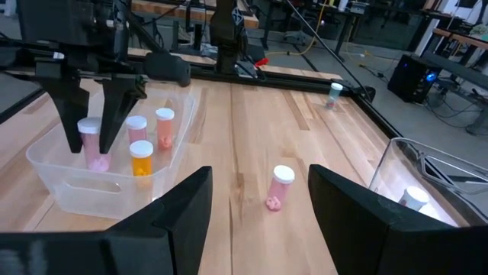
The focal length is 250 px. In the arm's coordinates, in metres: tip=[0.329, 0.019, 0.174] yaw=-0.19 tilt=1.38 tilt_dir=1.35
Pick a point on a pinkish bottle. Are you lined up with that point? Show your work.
Pinkish bottle: pixel (278, 188)
Going straight down, the gripper lands: below the image
Error right in the image ≈ 0.054 m
Error up in the image ≈ 0.143 m
Image right, in the arm's axes = (cos(yaw), sin(yaw)) = (cos(-0.19), sin(-0.19)) = (0.982, -0.189)
Image up, in the arm's axes = (-sin(yaw), cos(yaw)) = (0.189, 0.982)
Move = error right × image right + error up × image up = 0.054 × (0.982, -0.189) + 0.143 × (0.189, 0.982) = (0.080, 0.130) m
Goal = tip + move = (0.329, 0.019) + (0.080, 0.130) = (0.409, 0.149) m
Length of the move = √(0.080² + 0.130²) = 0.153 m
Lined up (within 0.02 m)? 0.153 ≥ 0.02, so no
